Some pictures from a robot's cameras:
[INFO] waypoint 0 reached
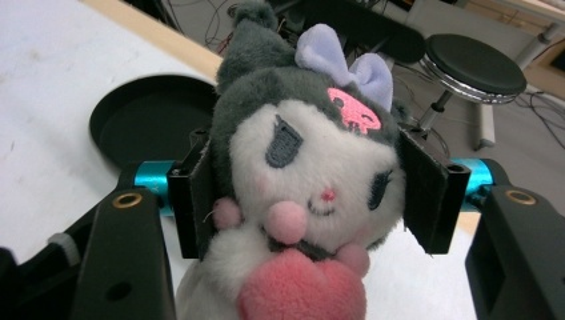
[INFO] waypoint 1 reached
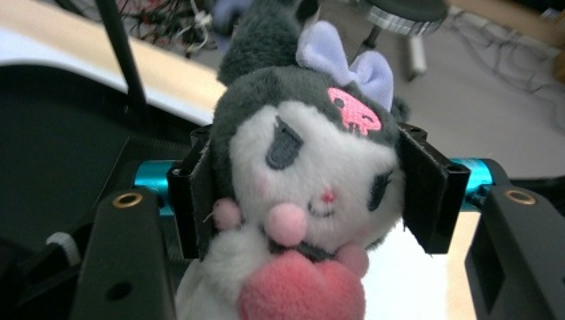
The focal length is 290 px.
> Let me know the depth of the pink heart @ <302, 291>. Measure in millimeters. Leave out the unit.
67
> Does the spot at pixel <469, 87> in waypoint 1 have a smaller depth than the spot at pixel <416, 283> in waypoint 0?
no
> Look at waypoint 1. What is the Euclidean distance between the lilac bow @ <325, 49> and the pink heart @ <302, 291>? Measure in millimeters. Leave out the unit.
75
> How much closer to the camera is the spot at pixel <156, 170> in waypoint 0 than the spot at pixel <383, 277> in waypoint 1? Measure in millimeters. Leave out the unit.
166
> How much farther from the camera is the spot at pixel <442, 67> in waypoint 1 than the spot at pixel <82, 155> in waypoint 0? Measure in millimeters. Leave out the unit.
1272
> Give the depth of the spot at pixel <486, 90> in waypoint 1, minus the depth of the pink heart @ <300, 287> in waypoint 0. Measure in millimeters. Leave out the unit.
1489
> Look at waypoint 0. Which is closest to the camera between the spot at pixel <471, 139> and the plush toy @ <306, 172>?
plush toy @ <306, 172>
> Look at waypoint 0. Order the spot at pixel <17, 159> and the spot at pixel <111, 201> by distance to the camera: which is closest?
spot at pixel <111, 201>
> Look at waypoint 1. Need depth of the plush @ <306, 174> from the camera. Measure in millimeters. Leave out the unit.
81
